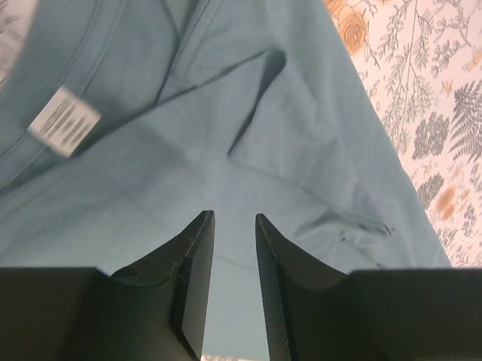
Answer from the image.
To place the cloth at x=233, y=103 at the white label, which direction across the image would it travel, left or right?
Answer: left
Is advancing the gripper 2 inches enough to take its fingertips past the cloth at x=233, y=103?
Answer: no
